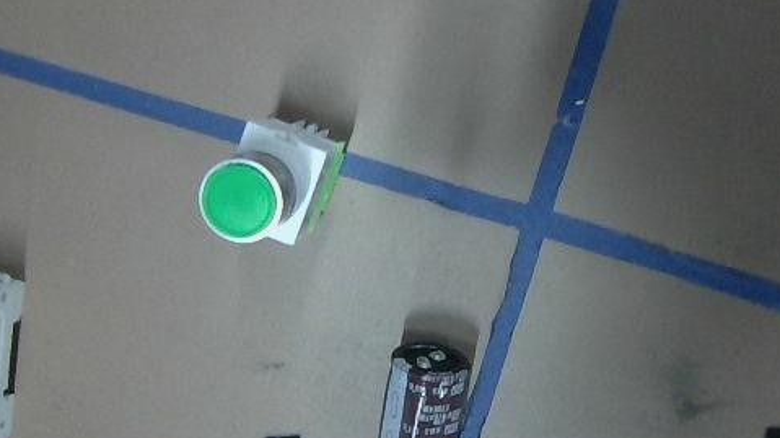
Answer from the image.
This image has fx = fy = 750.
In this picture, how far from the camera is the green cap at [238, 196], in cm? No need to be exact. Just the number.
24

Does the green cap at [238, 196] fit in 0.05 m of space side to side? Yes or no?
Yes.

